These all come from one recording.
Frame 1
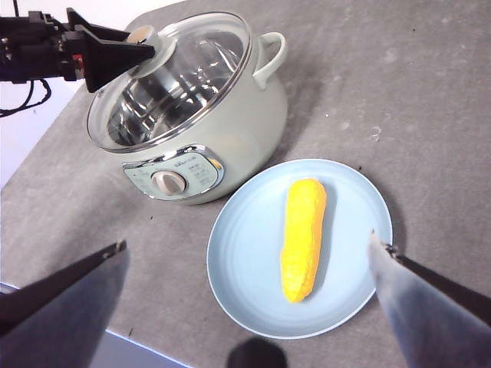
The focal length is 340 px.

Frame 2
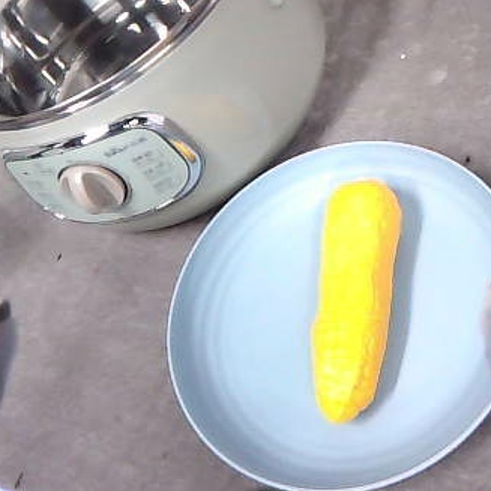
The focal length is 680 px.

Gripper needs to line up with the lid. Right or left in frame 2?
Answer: Left.
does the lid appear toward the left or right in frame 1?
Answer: Left.
